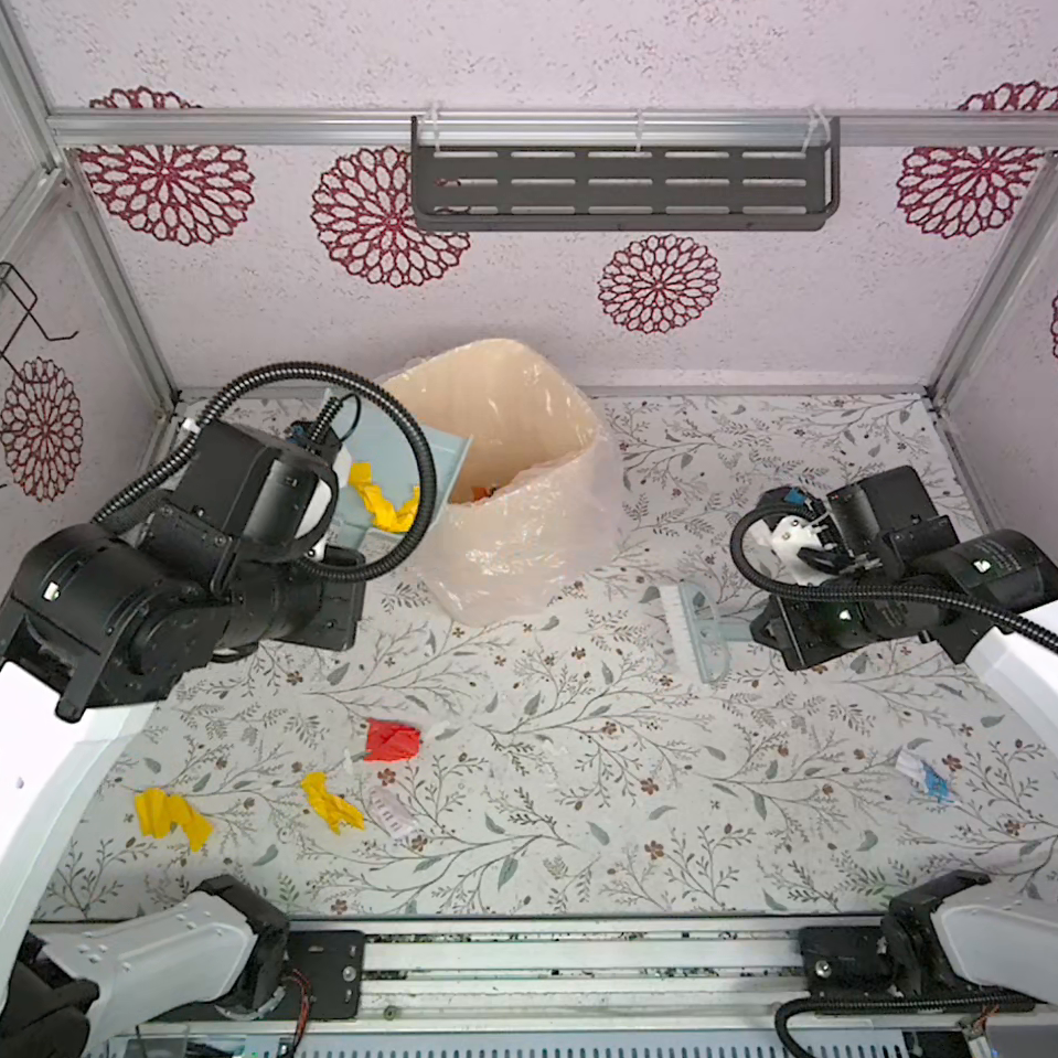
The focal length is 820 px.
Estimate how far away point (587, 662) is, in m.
0.96
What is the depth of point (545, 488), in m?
0.78
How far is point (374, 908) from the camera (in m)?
0.80
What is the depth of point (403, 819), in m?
0.84
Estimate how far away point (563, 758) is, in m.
0.89
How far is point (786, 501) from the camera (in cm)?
70.2
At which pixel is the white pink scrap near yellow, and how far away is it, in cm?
(391, 809), 84.8 cm
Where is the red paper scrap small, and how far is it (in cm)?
(383, 740), 88.9 cm
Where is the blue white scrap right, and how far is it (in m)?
(917, 769), 0.869 m
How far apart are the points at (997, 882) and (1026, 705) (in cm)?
45.2
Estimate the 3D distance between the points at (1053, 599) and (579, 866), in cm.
52.5
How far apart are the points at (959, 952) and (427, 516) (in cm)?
54.6
